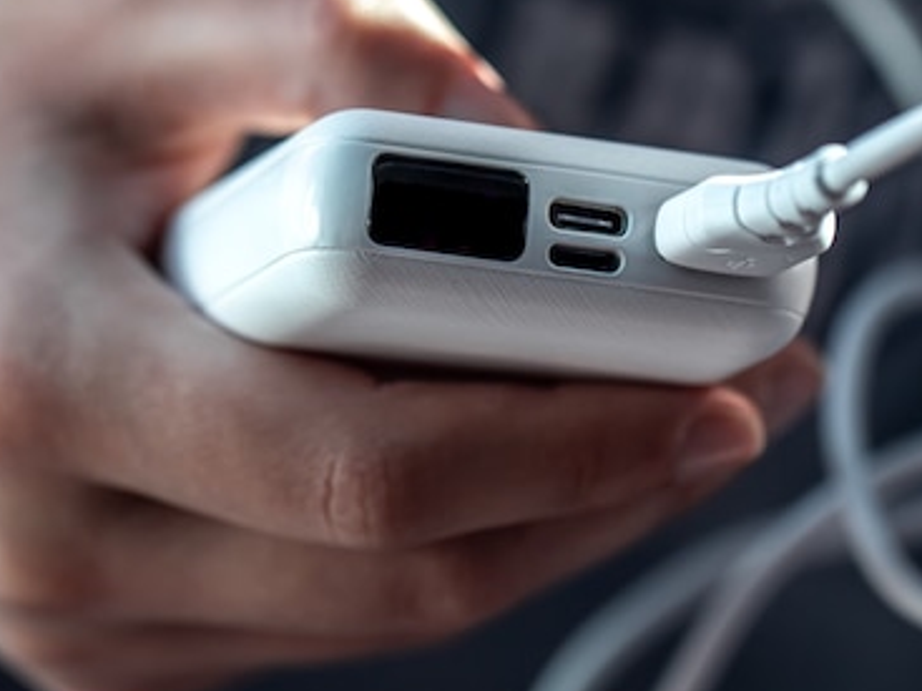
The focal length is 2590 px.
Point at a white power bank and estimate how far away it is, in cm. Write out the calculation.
Pixel: (476, 252)
Edges: (174, 222), (807, 292)
Size in the image = √((807 - 174)² + (292 - 222)²) = 637 px
Physical size ≈ 8.3 cm
Distance = focal length × physical size / size in the image = 2590 × 8.3 / 637 = 33.7 cm
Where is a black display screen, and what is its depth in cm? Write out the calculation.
Pixel: (448, 207)
Edges: (370, 194), (526, 219)
Size in the image = √((526 - 370)² + (219 - 194)²) = 158 px
Physical size ≈ 2.0 cm
Distance = focal length × physical size / size in the image = 2590 × 2.0 / 158 = 32.8 cm
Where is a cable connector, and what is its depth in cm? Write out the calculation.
Pixel: (754, 219)
Edges: (654, 244), (865, 189)
Size in the image = √((865 - 654)² + (244 - 189)²) = 218 px
Physical size ≈ 2.8 cm
Distance = focal length × physical size / size in the image = 2590 × 2.8 / 218 = 33.3 cm
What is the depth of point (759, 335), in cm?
34.9
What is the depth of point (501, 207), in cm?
33.4
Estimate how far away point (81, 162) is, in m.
0.418
